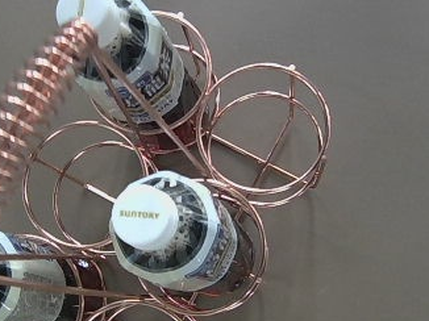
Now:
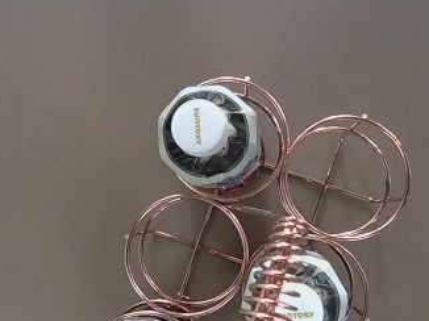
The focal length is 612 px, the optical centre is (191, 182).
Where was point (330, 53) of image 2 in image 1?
[297, 33]
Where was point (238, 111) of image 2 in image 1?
[142, 19]
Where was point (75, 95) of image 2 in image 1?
[38, 41]
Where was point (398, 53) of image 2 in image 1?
[366, 42]
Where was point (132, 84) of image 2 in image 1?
hidden
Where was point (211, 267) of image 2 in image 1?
hidden
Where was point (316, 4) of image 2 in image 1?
out of view
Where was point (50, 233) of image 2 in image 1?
out of view
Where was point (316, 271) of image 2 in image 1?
[189, 191]
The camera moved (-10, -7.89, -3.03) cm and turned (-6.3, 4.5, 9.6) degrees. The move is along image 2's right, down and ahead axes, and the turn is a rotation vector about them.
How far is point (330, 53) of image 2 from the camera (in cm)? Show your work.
Match in image 1: (297, 33)
Lens distortion: small
With the camera's turn undone = (297, 33) rotated by (6.3, -4.5, -9.6) degrees = (218, -51)
Parallax in x = 218 − 330 = -112 px
Pixels from centre = 218 − 191 = 27 px
Depth = (focal length × move right − pixels from centre × move ahead) / parallax = (612 × (-10) − 27 × (-3.03)) / (-112) = (-6120 − (-81.81)) / (-112) = -6038.19 / (-112) = 53.9 cm
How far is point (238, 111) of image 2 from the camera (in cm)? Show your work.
Match in image 1: (142, 19)
Lens distortion: small
With the camera's turn undone = (142, 19) rotated by (6.3, -4.5, -9.6) degrees = (57, -42)
Parallax in x = 57 − 238 = -181 px
Pixels from centre = 57 − 191 = -134 px
Depth = (focal length × move right − pixels from centre × move ahead) / parallax = (612 × (-10) − (-134) × (-3.03)) / (-181) = (-6120 − 406.02) / (-181) = -6526.02 / (-181) = 36.1 cm
